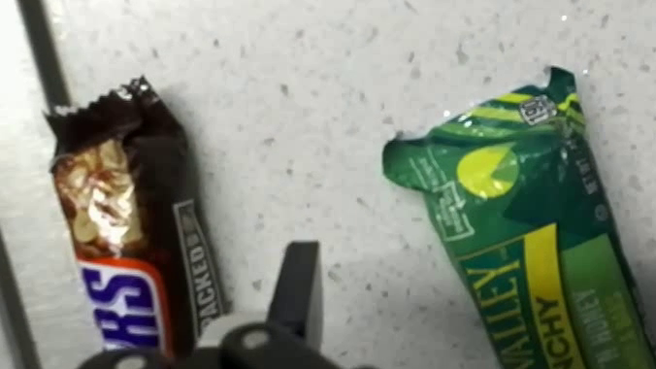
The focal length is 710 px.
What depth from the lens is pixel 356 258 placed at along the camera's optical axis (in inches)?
7.62

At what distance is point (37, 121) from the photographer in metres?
0.200

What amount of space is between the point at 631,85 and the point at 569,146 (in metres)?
0.032

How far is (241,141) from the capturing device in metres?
0.195

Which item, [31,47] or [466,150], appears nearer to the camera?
[466,150]

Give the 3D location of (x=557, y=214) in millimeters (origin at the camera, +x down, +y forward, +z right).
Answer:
(7, 160, 53)

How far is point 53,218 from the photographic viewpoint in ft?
0.662

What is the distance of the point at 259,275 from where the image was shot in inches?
7.80

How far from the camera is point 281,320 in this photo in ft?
0.407

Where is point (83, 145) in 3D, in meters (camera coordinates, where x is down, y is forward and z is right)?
(-0.010, 0.184, -0.061)

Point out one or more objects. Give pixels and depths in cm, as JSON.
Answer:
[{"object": "green granola bar", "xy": [528, 233], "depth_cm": 16.1}]

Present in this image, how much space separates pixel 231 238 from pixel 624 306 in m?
0.104

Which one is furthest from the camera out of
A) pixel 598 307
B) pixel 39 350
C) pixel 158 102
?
pixel 39 350

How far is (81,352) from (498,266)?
0.393 feet

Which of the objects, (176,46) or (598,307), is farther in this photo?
(176,46)

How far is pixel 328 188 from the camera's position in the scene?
0.632ft

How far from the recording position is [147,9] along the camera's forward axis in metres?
0.195

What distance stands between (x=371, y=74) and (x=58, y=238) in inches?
3.84
